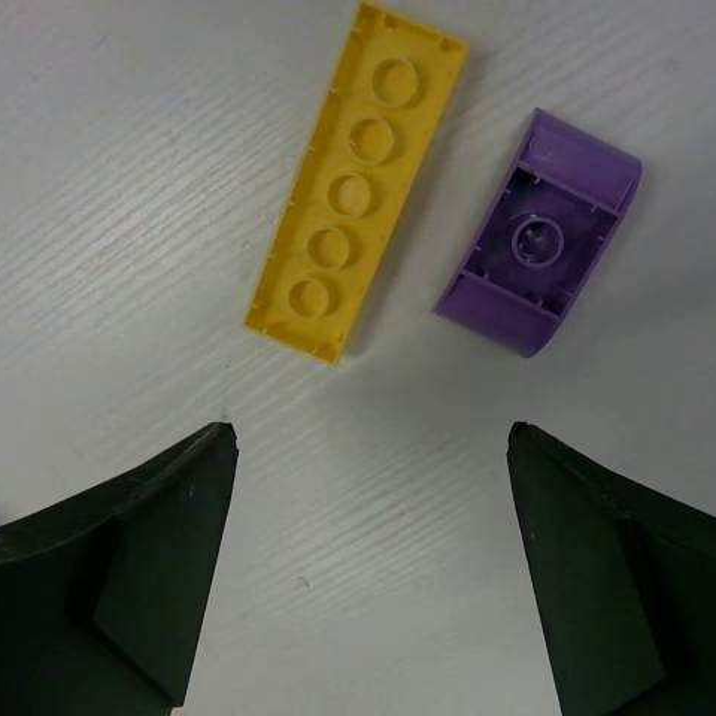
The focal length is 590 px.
Relative to where the hand is now, is the purple lego @ 555,215 left or right?

right

I'd like the distance from the camera to the purple lego @ 555,215. (Unit: millimeters)

about 152 millimeters

